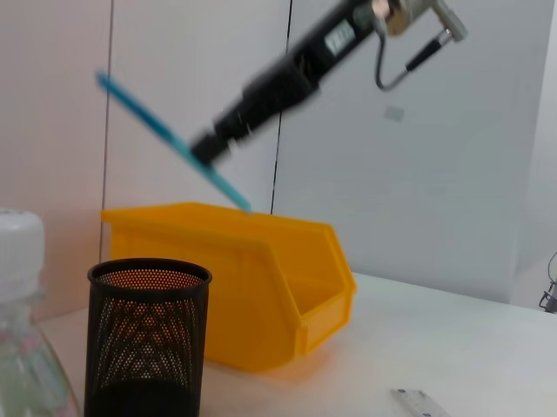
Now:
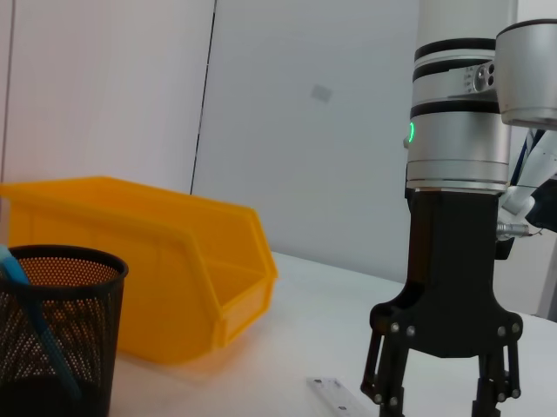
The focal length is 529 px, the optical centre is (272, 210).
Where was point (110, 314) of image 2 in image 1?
[198, 317]
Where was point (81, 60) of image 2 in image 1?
[168, 96]
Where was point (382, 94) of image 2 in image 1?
[459, 107]
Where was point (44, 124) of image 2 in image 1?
[138, 156]
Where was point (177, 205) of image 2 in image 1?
[257, 223]
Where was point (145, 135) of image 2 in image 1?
[227, 163]
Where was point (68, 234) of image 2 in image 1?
[160, 252]
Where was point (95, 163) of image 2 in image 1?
[183, 190]
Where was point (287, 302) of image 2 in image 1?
[370, 318]
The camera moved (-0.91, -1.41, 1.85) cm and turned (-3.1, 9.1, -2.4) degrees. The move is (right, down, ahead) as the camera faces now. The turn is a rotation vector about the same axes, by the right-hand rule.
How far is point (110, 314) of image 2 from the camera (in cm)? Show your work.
Match in image 1: (198, 317)
Lens distortion: small
With the camera's turn undone = (198, 317) rotated by (3.1, -9.1, 2.4) degrees = (107, 286)
Shift in y = 286 - 314 = -28 px
Pixels from centre = 286 - 210 = 76 px
Depth = (focal length * move down - pixels from centre * move ahead) / shift = (529 * (-1.41) - 76 * 1.85) / (-28) = (-745.89 - 140.6) / (-28) = -886.49 / (-28) = 31.7 cm
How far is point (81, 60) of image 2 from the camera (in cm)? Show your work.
Match in image 1: (168, 96)
Lens distortion: small
With the camera's turn undone = (168, 96) rotated by (3.1, -9.1, 2.4) degrees = (81, 53)
Shift in y = 53 - 60 = -7 px, too small to triangulate
Depth by eye: about 59.3 cm
